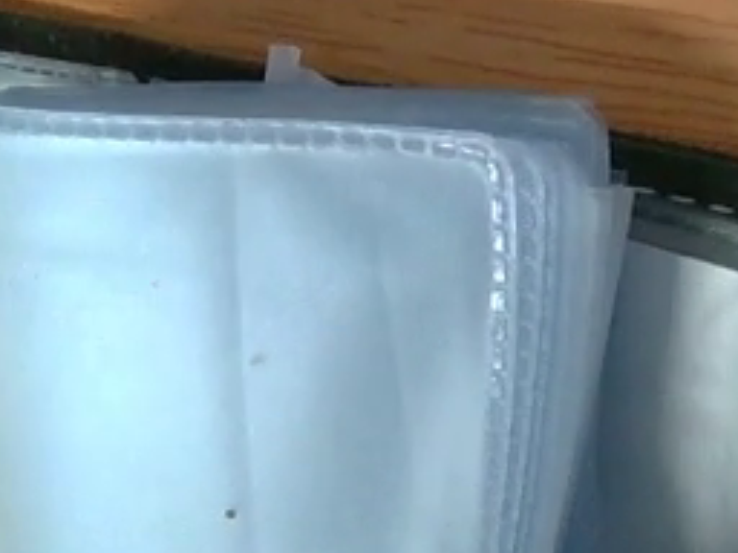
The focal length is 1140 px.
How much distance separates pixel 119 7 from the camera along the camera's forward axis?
10.6 cm

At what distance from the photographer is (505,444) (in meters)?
0.08

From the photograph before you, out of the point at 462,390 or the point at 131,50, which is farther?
the point at 131,50

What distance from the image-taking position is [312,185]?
3.18 inches

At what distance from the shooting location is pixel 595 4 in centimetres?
8.4

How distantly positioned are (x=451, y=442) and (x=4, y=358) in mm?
40

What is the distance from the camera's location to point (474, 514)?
0.265 feet

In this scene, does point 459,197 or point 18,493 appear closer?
point 459,197

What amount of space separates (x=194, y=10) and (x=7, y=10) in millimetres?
22

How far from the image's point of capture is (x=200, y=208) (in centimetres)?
8.5

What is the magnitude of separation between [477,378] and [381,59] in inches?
1.17

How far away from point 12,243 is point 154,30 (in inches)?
0.96

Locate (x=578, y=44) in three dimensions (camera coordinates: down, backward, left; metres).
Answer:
(-0.017, -0.086, -0.016)

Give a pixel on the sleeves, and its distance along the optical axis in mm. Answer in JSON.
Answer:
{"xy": [223, 476], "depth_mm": 90}

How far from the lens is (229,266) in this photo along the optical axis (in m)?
0.09

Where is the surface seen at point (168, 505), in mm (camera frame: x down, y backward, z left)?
(19, -93, 16)

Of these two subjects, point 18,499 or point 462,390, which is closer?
point 462,390

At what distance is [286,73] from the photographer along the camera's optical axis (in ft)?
0.32
